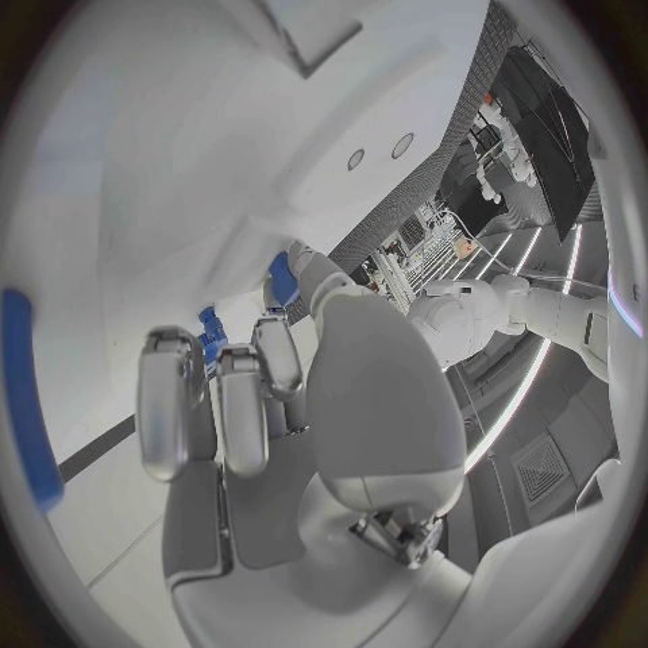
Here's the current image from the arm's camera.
distance from pixel [408, 245] to pixel [409, 249]?
A. 58 mm B. 29 mm C. 14 mm D. 7 mm
Answer:
A
How far away does the blue peg located at [208, 331] sit from the point where this was shot?
A. 127 mm B. 184 mm
Answer:
A
Depth to pixel [408, 245], please.
A. 2658 mm B. 1088 mm C. 1701 mm D. 696 mm
Answer:
A
